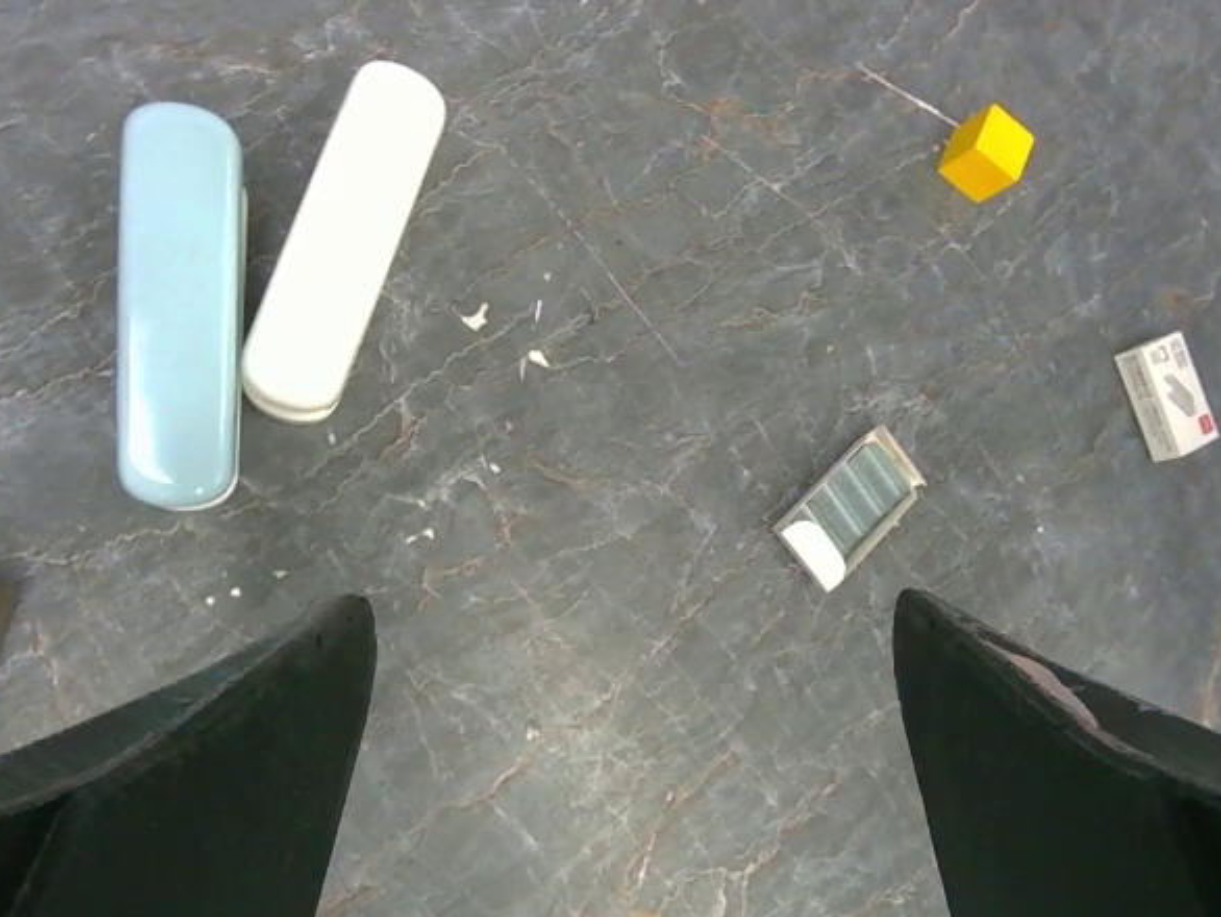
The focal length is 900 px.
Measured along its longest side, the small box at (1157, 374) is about 53 mm.
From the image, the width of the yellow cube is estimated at 35 mm.
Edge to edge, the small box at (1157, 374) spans 34 mm.
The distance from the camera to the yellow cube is 376 mm.
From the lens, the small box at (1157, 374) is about 414 mm away.
